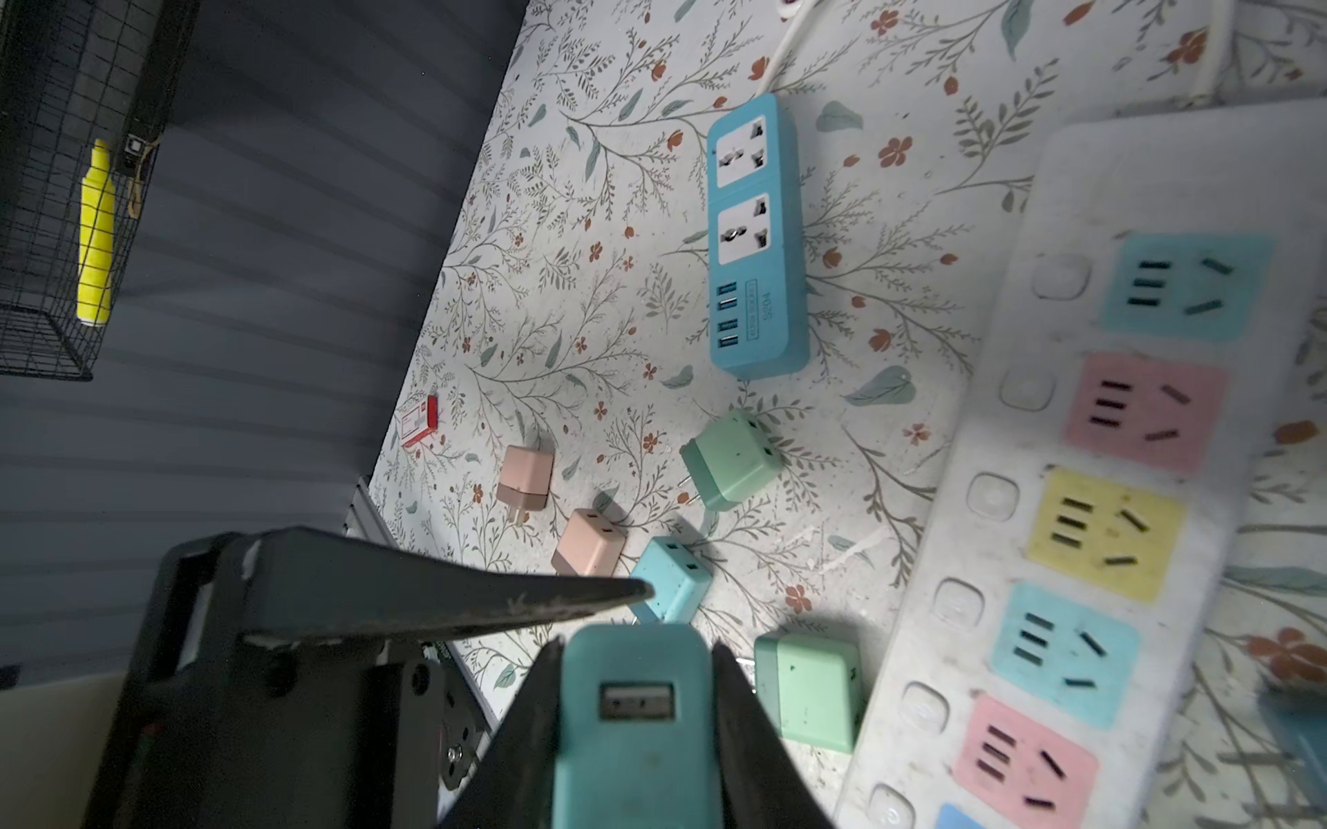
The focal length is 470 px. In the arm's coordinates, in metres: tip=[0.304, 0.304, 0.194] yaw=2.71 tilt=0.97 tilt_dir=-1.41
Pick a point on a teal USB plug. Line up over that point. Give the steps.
Teal USB plug: at (638, 752)
Spot straight below the gripper: (869, 597)
Error right in the picture ~ 0.014 m (measured in the arm's xy plane; from this camera angle, the point appears left of the landing spot)
Error up in the picture ~ -0.007 m
Picture right, in the arm's axes = (cos(yaw), sin(yaw)) = (cos(2.71), sin(2.71)) = (-0.908, 0.418)
Picture up, in the arm's axes = (-sin(yaw), cos(yaw)) = (-0.418, -0.908)
Move = error right * picture right + error up * picture up = 0.014 * (-0.908, 0.418) + (-0.007) * (-0.418, -0.908) = (-0.010, 0.012) m
Goal = tip + move = (0.304, 0.304) + (-0.010, 0.012) = (0.294, 0.316) m
Distance to move = sqrt((-0.010)**2 + 0.012**2) = 0.016 m
Already lined up (within 0.02 m)? 0.016 < 0.02, so yes
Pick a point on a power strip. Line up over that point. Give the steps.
Power strip: at (757, 266)
Spot straight below the gripper: (869, 597)
Error right in the picture ~ -0.027 m
Error up in the picture ~ 0.169 m
Picture right, in the arm's axes = (cos(yaw), sin(yaw)) = (cos(2.71), sin(2.71)) = (-0.908, 0.418)
Picture up, in the arm's axes = (-sin(yaw), cos(yaw)) = (-0.418, -0.908)
Move = error right * picture right + error up * picture up = -0.027 * (-0.908, 0.418) + 0.169 * (-0.418, -0.908) = (-0.046, -0.165) m
Goal = tip + move = (0.304, 0.304) + (-0.046, -0.165) = (0.258, 0.139) m
Distance to move = sqrt((-0.046)**2 + (-0.165)**2) = 0.171 m
Already lined up (within 0.02 m)? 0.171 >= 0.02, so no
